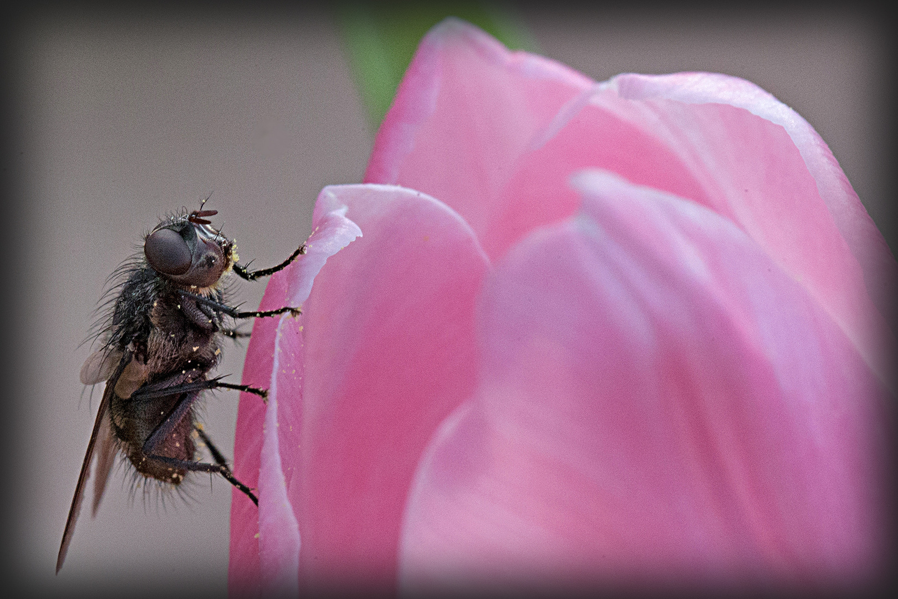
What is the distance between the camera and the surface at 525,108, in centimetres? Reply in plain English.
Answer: The distance between the lens and the surface at 525,108 is 2.6 centimetres.
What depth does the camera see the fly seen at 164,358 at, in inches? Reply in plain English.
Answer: The distance between the lens and the fly seen at 164,358 is 1.2 inches.
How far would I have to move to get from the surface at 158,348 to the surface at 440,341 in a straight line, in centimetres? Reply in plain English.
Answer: The distance of the surface at 158,348 from the surface at 440,341 is about 0.9 centimetres.
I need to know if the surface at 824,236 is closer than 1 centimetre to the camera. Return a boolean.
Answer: False
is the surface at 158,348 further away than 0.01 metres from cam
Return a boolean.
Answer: True
